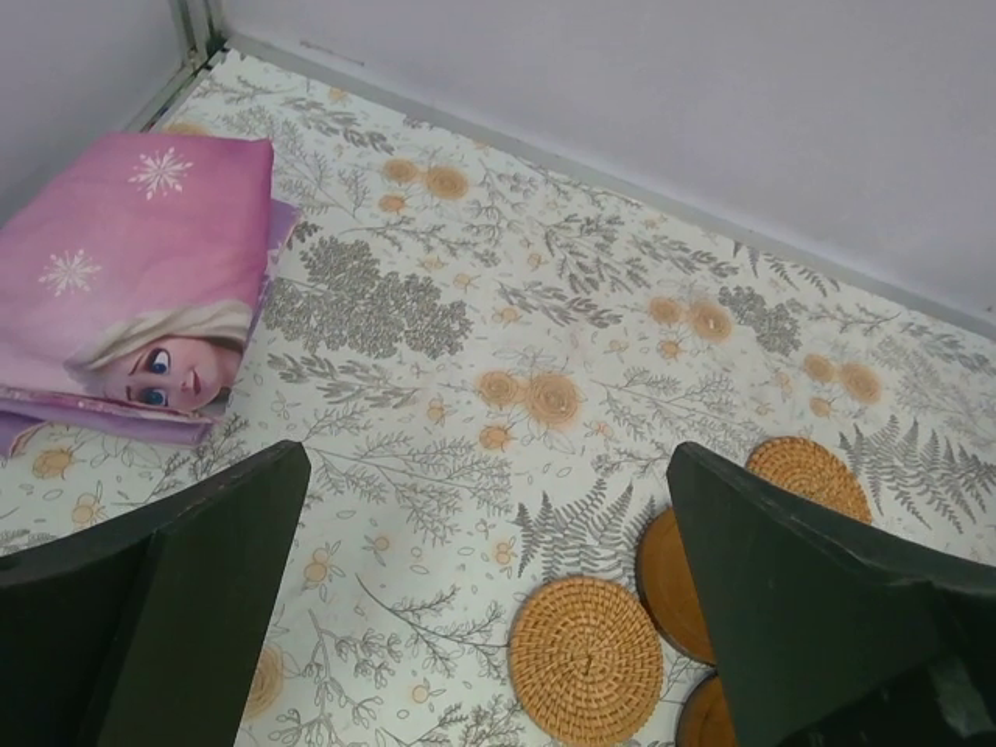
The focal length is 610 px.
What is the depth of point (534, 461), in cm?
42.7
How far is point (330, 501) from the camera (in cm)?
38.3
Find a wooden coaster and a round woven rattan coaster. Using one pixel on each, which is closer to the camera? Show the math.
Wooden coaster: at (662, 564), depth ≈ 40.3 cm
Round woven rattan coaster: at (797, 466), depth ≈ 47.1 cm
Comparison: 40.3 < 47.1
Closer to the camera: wooden coaster
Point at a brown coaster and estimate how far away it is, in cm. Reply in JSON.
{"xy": [704, 722], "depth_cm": 36.2}
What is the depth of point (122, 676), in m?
0.08
